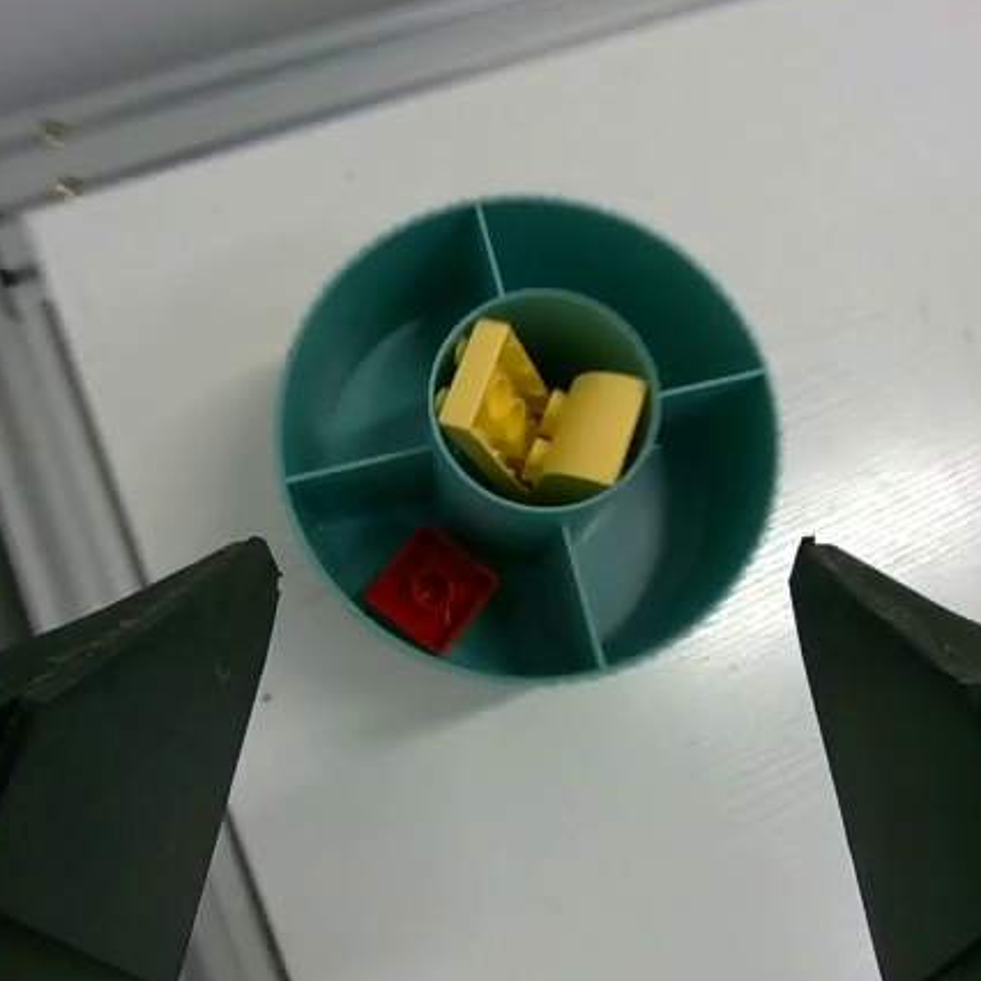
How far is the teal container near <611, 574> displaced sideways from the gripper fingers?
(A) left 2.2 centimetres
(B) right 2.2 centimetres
B
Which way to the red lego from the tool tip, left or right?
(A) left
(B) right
A
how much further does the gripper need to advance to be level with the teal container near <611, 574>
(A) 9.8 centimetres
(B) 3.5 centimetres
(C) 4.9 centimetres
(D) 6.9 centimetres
A
